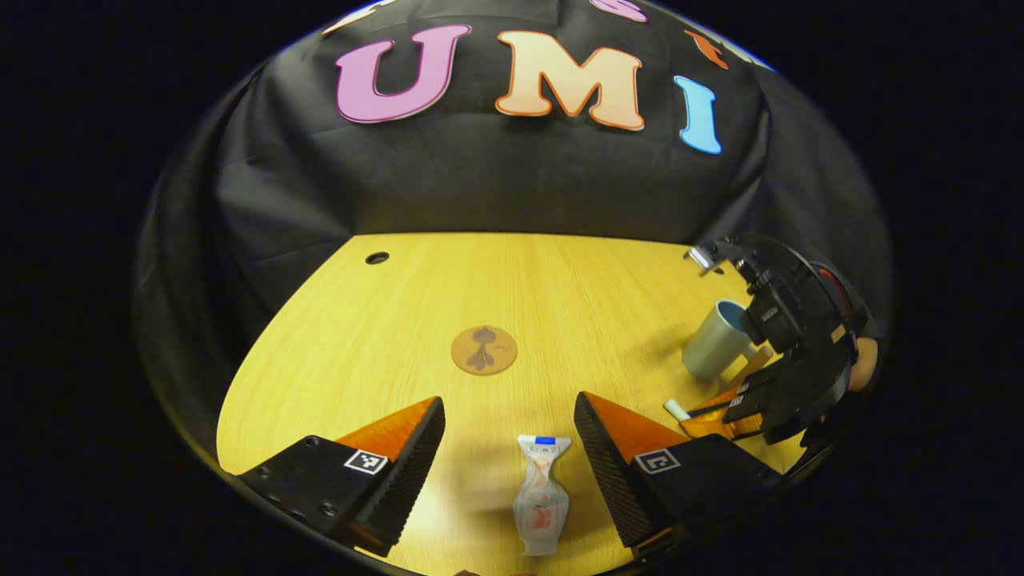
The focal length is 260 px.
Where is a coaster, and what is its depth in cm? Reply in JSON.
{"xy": [484, 350], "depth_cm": 31.2}
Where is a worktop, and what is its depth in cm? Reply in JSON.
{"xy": [560, 296], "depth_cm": 42.3}
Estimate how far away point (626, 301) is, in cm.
41.6
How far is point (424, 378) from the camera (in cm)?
27.1
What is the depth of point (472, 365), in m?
0.293
